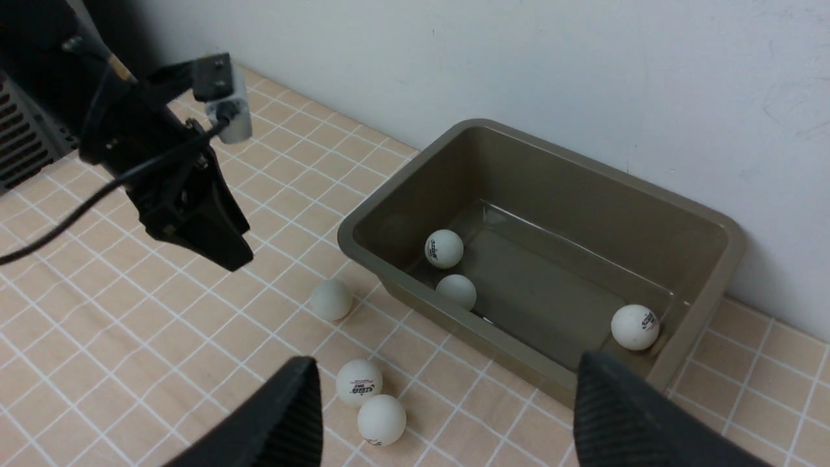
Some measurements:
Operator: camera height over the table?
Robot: Approx. 18.8 inches
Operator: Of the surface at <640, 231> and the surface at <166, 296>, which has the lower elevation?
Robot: The surface at <166, 296>
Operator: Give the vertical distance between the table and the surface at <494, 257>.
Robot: Approx. 0.0 inches
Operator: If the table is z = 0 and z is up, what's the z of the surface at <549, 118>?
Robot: Approx. 4.6 inches
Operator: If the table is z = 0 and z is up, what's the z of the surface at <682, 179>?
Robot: Approx. 4.2 inches
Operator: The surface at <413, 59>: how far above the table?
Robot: Approx. 4.9 inches
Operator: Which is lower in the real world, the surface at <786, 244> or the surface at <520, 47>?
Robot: The surface at <786, 244>
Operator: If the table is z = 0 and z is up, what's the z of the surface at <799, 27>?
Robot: Approx. 10.4 inches
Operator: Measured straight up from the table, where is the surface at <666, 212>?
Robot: Approx. 3.2 inches
